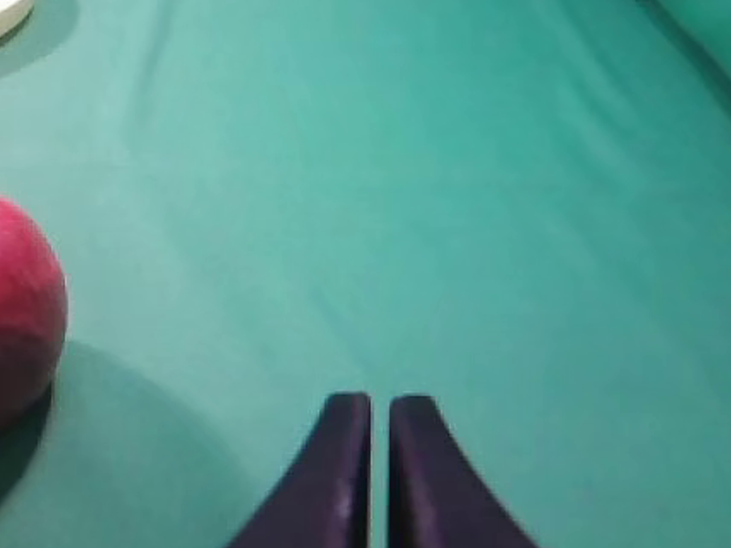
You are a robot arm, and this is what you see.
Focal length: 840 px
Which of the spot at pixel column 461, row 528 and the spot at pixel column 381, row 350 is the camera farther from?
the spot at pixel column 381, row 350
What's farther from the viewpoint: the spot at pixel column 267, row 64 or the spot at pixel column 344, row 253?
the spot at pixel column 267, row 64
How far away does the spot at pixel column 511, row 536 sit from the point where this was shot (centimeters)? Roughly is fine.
~8 centimeters
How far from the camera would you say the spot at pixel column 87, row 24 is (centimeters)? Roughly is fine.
~45 centimeters
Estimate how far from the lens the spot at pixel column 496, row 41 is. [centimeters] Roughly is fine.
~42 centimeters
